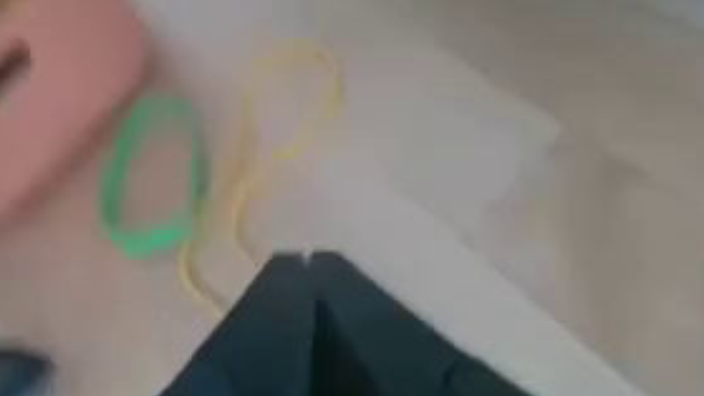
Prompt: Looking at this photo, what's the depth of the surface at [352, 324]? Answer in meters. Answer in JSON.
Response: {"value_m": 0.086}

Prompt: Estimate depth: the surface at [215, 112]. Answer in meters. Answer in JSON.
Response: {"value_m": 0.314}

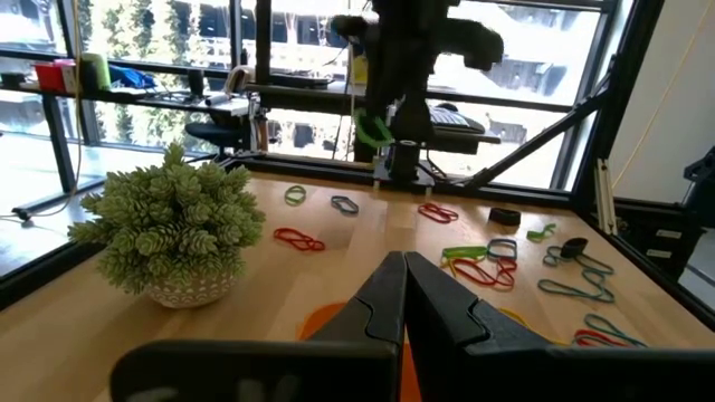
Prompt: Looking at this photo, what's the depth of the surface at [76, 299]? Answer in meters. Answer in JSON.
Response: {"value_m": 0.347}

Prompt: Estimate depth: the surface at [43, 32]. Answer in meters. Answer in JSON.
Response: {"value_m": 2.655}

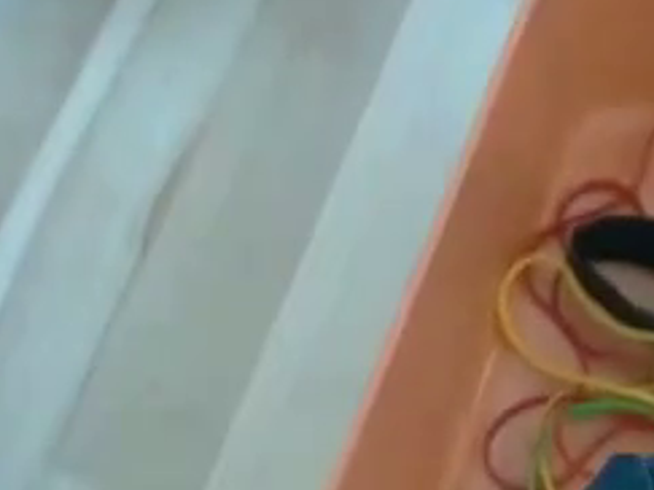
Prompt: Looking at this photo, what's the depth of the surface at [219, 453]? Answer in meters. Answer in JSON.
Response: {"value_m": 0.272}

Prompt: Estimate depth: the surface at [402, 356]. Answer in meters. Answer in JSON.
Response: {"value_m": 0.201}

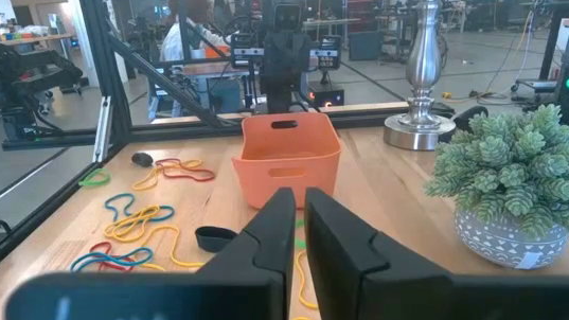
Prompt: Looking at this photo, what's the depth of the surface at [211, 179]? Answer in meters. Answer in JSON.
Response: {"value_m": 0.561}

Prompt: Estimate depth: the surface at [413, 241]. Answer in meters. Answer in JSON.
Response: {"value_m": 0.392}

